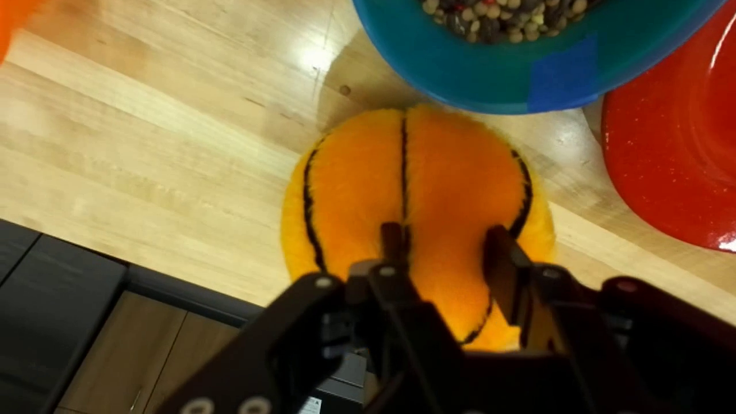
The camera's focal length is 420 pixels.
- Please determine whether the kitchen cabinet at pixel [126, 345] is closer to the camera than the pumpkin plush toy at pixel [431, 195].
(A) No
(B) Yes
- A
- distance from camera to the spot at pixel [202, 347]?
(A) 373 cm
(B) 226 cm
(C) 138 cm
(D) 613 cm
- B
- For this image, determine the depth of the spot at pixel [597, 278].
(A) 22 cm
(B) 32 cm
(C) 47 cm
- B
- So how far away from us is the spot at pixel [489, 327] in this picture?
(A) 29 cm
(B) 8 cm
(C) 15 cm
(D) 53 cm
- C
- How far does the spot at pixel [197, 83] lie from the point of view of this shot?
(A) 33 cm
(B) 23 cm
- B
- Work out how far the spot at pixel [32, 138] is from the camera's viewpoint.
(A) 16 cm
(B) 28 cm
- B
